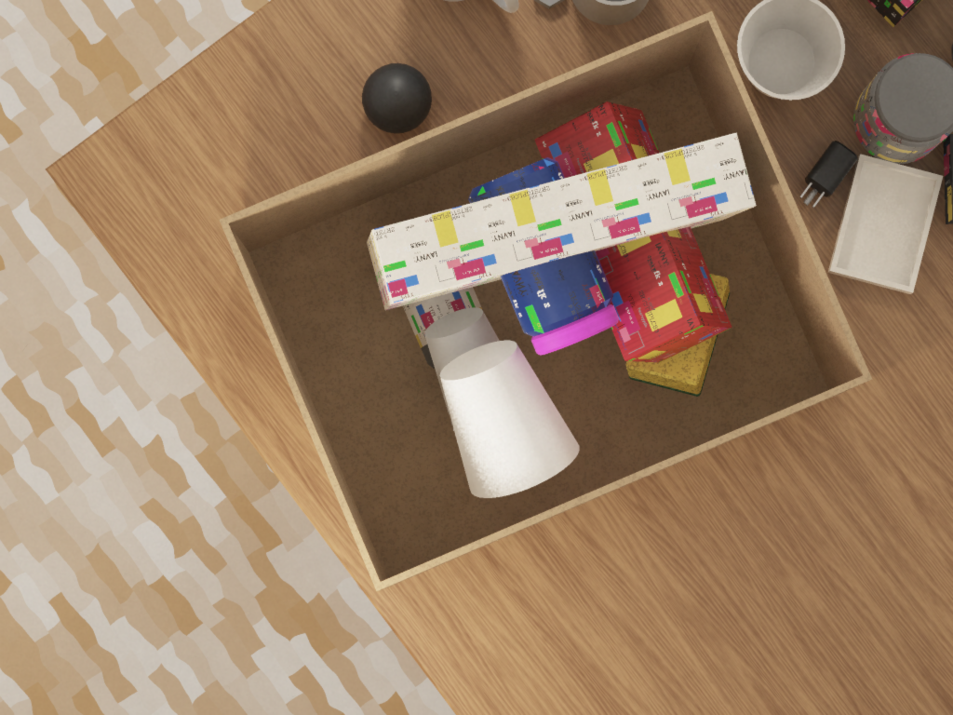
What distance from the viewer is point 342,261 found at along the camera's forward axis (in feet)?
8.319

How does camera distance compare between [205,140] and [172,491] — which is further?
[172,491]

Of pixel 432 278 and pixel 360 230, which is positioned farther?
pixel 360 230

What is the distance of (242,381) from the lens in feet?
8.307

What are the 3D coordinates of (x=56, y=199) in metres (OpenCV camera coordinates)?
(-0.424, -0.159, 3.145)

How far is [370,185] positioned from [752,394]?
1.174 feet

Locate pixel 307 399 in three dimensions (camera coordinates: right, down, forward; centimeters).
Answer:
(-13.1, 3.3, 242.4)

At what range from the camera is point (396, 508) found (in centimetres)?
252.2

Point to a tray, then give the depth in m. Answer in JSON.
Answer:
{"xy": [885, 223], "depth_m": 2.539}

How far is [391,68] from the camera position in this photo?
250.2 cm

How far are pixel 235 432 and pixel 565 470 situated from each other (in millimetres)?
682

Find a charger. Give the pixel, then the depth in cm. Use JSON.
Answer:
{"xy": [829, 171], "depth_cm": 251.5}

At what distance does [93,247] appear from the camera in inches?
123.68

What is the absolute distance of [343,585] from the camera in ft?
10.235

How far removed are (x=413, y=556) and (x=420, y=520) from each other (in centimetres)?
2.9

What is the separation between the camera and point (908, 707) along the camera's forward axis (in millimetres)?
2516

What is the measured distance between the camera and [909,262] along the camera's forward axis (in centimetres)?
253.7

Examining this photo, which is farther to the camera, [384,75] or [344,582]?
[344,582]

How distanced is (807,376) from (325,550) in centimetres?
74.7
